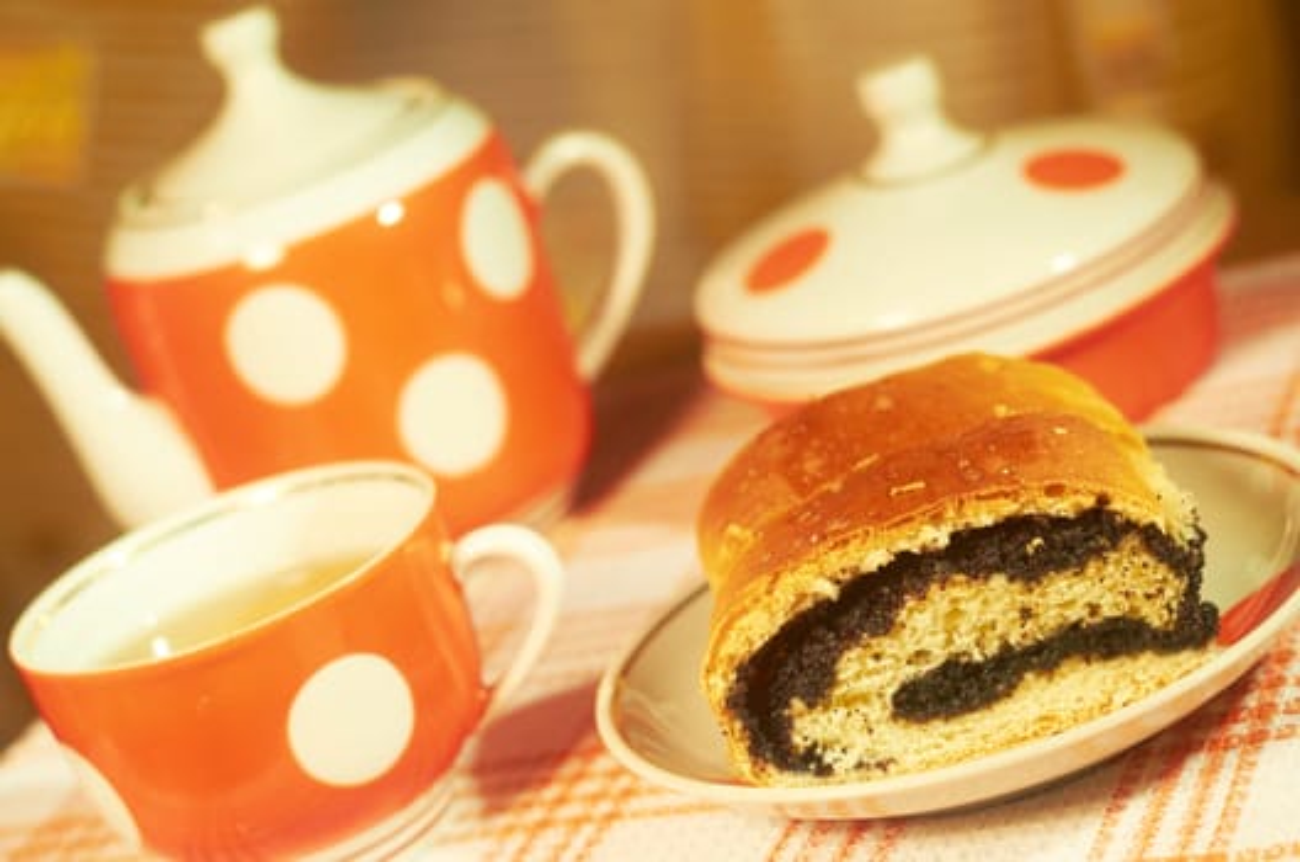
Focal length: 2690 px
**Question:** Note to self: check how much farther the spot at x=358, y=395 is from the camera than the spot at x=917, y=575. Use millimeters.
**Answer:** approximately 141 mm

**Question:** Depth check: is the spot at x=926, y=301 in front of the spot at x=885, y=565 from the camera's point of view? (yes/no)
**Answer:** no

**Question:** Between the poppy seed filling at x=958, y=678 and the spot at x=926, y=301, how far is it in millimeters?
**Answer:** approximately 124 mm

